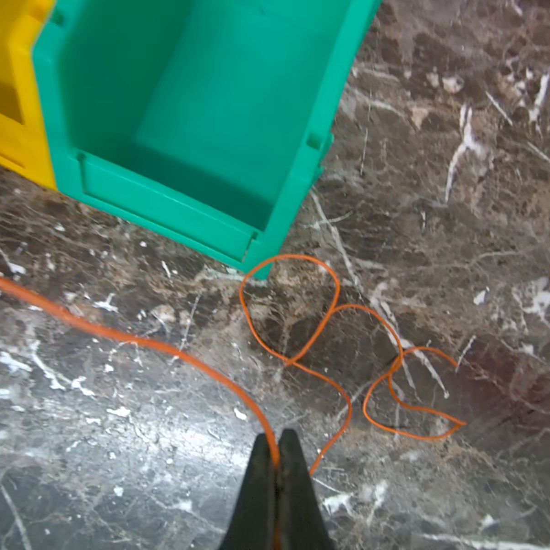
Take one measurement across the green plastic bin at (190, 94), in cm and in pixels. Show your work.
Real size ≈ 12.9 cm
Edges: (47, 135), (331, 135)
Apparent size = 331 − 47 = 284 px
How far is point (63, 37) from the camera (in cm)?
12.1
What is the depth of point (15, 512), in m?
0.180
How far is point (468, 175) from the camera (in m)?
0.223
